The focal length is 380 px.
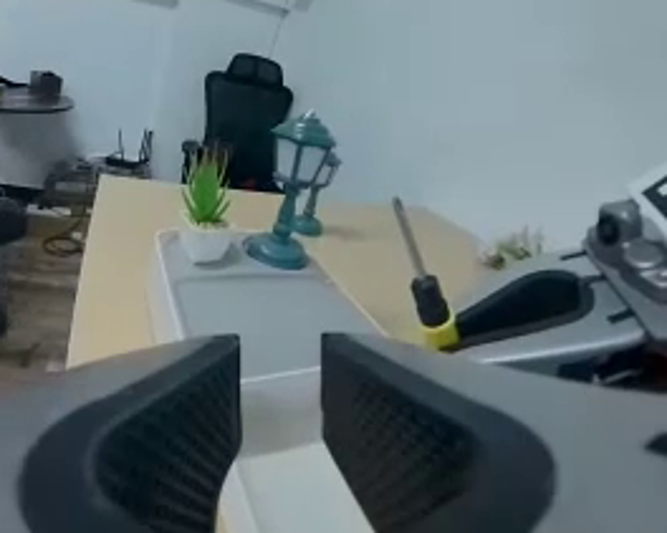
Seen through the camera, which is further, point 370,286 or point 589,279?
point 370,286

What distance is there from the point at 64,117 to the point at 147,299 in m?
1.985

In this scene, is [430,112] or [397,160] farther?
[397,160]

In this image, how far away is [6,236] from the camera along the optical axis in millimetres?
1521

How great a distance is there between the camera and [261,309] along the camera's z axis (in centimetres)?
38.4

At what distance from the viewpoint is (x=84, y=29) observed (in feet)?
4.935

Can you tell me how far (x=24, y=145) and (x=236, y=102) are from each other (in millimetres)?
1296

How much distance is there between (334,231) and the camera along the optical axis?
878 millimetres

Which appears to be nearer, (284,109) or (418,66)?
(418,66)

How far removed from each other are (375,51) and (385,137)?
40.0 cm

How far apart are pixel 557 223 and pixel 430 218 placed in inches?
14.63

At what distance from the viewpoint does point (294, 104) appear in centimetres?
205.5

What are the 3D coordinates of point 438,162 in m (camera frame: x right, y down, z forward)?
(0.360, -0.334, 1.252)

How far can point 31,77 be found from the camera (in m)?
1.484

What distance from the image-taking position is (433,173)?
4.174ft

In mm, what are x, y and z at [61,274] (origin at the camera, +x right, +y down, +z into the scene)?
(-1219, 105, 1523)

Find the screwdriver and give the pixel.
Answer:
(418, 269)

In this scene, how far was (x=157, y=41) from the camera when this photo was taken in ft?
5.675
